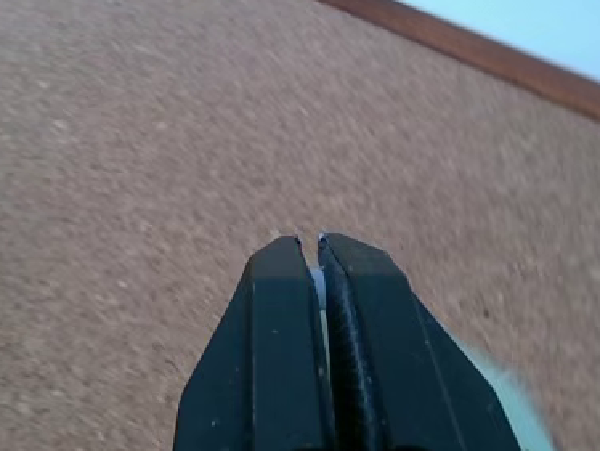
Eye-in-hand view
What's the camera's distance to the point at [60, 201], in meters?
Around 0.192 meters.
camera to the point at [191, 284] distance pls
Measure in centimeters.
I'd estimate 17.6 centimeters.
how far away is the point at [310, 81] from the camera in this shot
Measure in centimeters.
Depth: 23.0 centimeters.
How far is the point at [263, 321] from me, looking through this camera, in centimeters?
Depth: 7.3 centimeters.
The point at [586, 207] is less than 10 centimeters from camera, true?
no
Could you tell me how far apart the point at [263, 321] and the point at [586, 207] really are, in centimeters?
Approximately 15.6 centimeters.
